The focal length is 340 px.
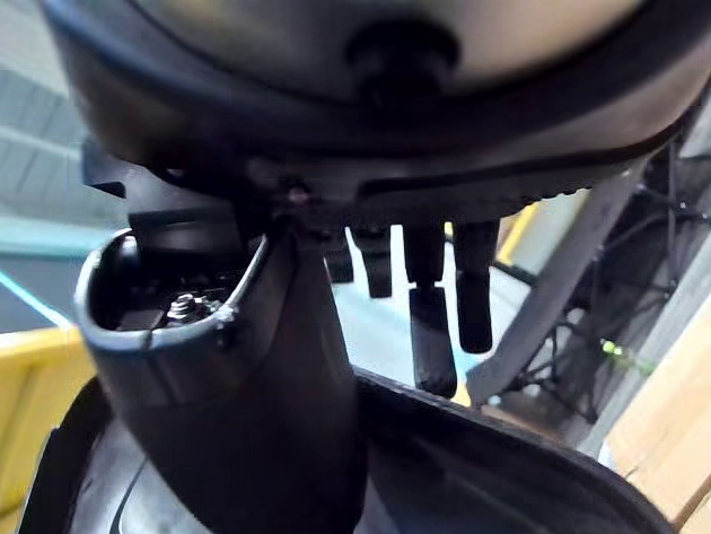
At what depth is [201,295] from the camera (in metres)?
0.062

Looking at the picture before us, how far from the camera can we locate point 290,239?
0.064 meters

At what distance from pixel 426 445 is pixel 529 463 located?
2.7 centimetres

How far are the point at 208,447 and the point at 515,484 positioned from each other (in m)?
0.077

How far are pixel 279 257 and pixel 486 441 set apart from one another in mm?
75

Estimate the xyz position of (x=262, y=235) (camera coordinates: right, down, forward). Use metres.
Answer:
(-0.017, -0.006, 0.063)

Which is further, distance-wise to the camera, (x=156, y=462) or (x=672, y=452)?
(x=672, y=452)

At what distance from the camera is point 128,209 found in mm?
62

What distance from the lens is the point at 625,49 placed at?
4.6 centimetres

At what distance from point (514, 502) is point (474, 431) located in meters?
0.019

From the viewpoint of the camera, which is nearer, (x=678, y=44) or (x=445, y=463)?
(x=678, y=44)

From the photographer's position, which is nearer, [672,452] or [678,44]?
[678,44]

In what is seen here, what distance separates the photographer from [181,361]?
0.051m

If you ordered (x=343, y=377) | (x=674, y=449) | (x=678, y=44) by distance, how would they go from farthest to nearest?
(x=674, y=449)
(x=343, y=377)
(x=678, y=44)

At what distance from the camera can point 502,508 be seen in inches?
3.35

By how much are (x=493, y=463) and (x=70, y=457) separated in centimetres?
22.6

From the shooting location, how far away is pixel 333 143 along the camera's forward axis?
53 millimetres

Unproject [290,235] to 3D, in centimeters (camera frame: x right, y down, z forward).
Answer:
(-1.2, -0.6, 6.4)

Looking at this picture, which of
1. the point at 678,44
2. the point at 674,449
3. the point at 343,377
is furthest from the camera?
the point at 674,449

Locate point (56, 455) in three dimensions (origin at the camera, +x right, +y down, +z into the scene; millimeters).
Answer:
(-164, 104, 187)

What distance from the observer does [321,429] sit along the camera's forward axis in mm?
71

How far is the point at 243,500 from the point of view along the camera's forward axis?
6.4 centimetres

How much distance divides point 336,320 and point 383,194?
0.032 metres
